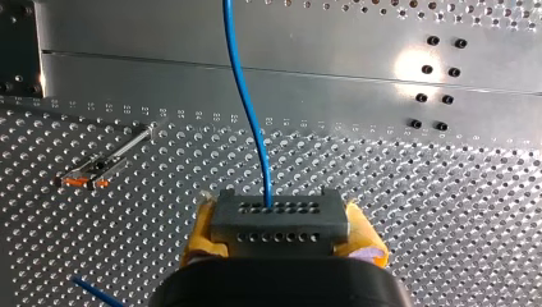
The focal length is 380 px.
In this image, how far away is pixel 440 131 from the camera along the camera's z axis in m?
0.443

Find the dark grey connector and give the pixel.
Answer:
(278, 223)

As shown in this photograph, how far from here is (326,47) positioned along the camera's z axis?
41.4 centimetres

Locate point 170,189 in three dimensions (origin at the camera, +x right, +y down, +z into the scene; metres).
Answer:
(-0.123, 0.031, 0.465)

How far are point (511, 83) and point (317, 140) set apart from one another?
0.727ft

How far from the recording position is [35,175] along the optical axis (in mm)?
456

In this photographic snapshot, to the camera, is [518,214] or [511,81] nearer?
[511,81]

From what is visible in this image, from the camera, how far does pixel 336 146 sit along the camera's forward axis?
0.453 metres

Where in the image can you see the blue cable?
(246,96)

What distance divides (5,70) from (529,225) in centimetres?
63.8

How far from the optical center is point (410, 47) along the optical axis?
0.414m

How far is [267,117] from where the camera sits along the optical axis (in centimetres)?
43.7

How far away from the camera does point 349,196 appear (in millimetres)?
469

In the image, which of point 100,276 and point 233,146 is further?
point 100,276

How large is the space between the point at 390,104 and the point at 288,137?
0.396 ft

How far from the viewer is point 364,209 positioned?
0.474 meters

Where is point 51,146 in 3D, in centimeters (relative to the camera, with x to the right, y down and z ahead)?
(-25.4, -2.0, 44.5)

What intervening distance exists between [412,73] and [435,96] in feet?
0.125
